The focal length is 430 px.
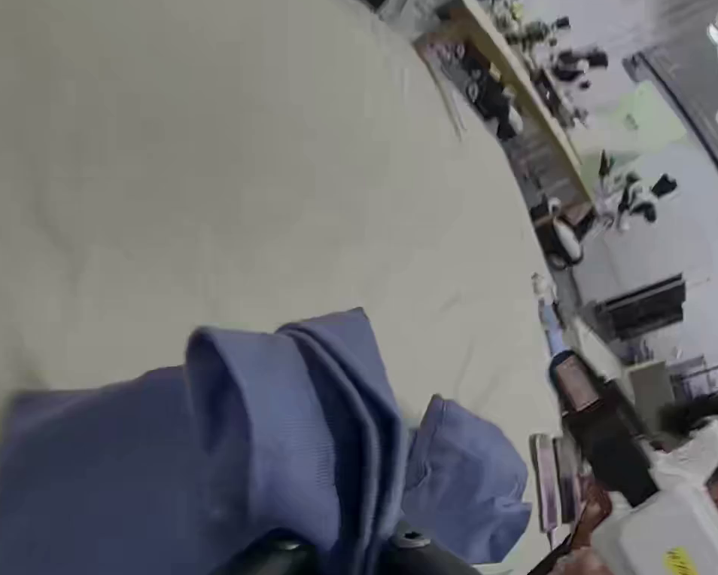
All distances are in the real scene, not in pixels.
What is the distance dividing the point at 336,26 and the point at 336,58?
0.124 meters

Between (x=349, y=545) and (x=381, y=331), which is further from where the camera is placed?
(x=381, y=331)

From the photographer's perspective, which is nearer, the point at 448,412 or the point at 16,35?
the point at 16,35

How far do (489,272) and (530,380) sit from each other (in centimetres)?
20.1

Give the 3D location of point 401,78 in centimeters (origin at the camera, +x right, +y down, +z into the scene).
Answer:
(8.4, -40.5, 77.1)

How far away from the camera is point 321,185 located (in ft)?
1.357

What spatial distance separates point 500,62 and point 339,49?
109.4cm

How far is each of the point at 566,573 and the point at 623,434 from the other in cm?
12.7

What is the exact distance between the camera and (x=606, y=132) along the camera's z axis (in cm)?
447.2

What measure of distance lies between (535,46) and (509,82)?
161.90 inches

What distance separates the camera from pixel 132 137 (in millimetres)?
261

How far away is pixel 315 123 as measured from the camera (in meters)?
0.455

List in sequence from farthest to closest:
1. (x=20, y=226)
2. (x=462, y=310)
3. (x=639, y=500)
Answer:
(x=462, y=310) → (x=639, y=500) → (x=20, y=226)

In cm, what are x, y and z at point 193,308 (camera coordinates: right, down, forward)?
(-10.3, 1.2, 25.2)

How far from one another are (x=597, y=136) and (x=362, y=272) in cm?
534.9

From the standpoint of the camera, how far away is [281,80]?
43.8 centimetres

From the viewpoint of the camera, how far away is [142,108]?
0.906 ft

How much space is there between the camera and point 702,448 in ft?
0.732

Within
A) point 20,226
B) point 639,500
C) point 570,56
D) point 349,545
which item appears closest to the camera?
point 349,545

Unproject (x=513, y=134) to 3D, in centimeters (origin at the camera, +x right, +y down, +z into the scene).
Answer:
(165.6, -165.4, 426.0)

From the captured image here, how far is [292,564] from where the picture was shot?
75mm

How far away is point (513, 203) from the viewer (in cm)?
107.9

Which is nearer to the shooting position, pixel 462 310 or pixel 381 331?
pixel 381 331
